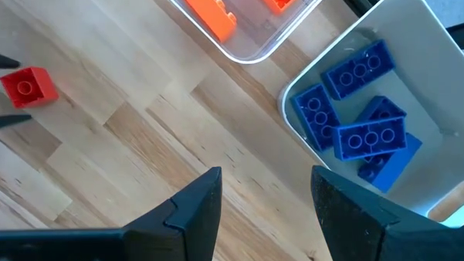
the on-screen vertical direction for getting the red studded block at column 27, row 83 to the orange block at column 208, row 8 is up
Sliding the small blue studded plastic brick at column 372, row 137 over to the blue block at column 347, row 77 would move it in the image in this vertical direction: up.
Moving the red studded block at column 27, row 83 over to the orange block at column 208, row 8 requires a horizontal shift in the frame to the right.
